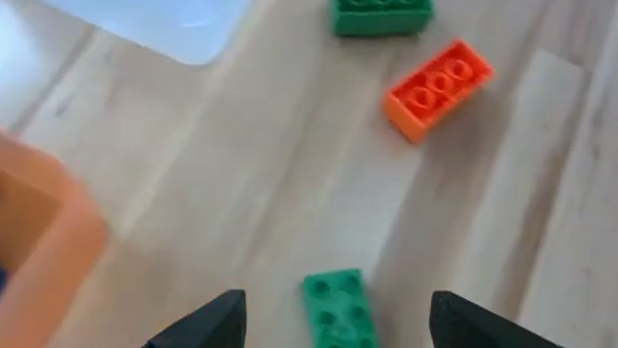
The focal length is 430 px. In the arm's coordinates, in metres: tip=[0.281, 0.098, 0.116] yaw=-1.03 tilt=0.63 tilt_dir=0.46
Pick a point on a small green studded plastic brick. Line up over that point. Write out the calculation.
Small green studded plastic brick: pixel (334, 288)
Spot straight below the gripper: (315, 337)
Gap right in the image ≈ 0.010 m
Gap up in the image ≈ 0.025 m
Image right, in the arm's axes = (cos(yaw), sin(yaw)) = (cos(-1.03), sin(-1.03)) = (0.515, -0.857)
Image up, in the arm's axes = (-sin(yaw), cos(yaw)) = (0.857, 0.515)
Move = gap right · image right + gap up · image up = 0.010 · (0.515, -0.857) + 0.025 · (0.857, 0.515) = (0.027, 0.004) m
Goal = tip + move = (0.281, 0.098) + (0.027, 0.004) = (0.308, 0.102) m
Length of the move = √(0.027² + 0.004²) = 0.027 m
Lined up already (within 0.02 m)? 0.027 ≥ 0.02, so no
